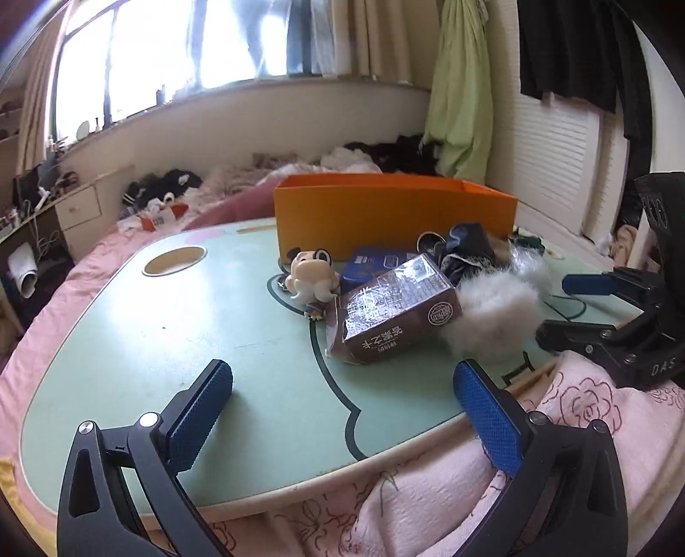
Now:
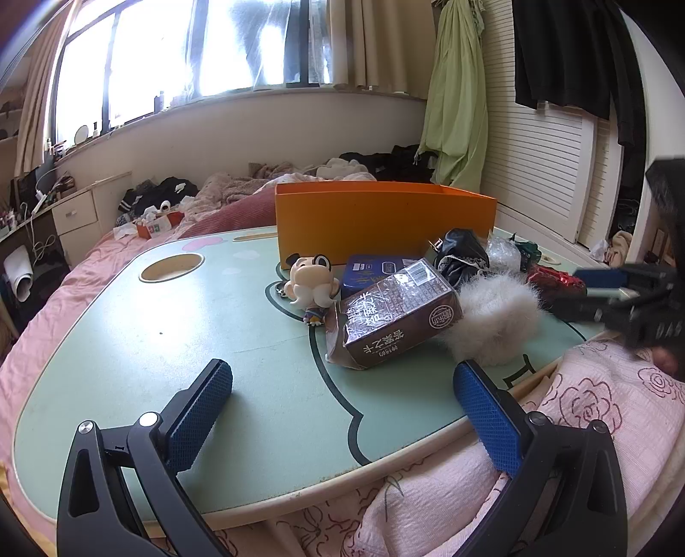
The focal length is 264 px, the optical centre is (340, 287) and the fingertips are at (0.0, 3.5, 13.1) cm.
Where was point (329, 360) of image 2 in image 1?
[329, 355]
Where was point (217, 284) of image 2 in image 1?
[220, 277]
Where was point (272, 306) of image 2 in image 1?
[274, 300]
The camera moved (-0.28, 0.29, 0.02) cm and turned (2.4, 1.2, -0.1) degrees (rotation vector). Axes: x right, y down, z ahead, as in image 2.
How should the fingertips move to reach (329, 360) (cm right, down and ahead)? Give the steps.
In image 1: (329, 355)
Lens distortion: small
Corrected for the turn = (329, 355) rotated by (-2.4, -1.2, 0.1) degrees = (323, 367)
Shift in y = 367 − 360 = 7 px, too small to triangulate
Estimated depth ≈ 12.4 cm
Right of the camera = (x − centre x) × depth ÷ focal length = (329 − 340) × 12.4 ÷ 264 = -0.5 cm
Down from the camera = (y − centre y) × depth ÷ focal length = (360 − 287) × 12.4 ÷ 264 = 3.4 cm
From the fingertips = (right, down, depth) − fingertips = (-0.5, 3.4, 12.4) − (0.0, 3.5, 13.1) = (-0.5, -0.1, -0.7) cm
Is that point where the fingertips would close? yes
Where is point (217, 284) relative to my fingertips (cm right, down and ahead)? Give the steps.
In image 1: (220, 277)
Lens distortion: small
Corrected for the turn = (220, 277) rotated by (-2.4, -1.2, 0.1) degrees = (213, 288)
Shift in x = 213 − 217 = -4 px, too small to triangulate
Estimated depth ≈ 20.7 cm
Right of the camera ≈ -10.5 cm
Down from the camera ≈ -0.2 cm
From the fingertips = (right, down, depth) − fingertips = (-10.5, -0.2, 20.7) − (0.0, 3.5, 13.1) = (-10.5, -3.7, 7.6) cm
Is that point where the fingertips would close? no
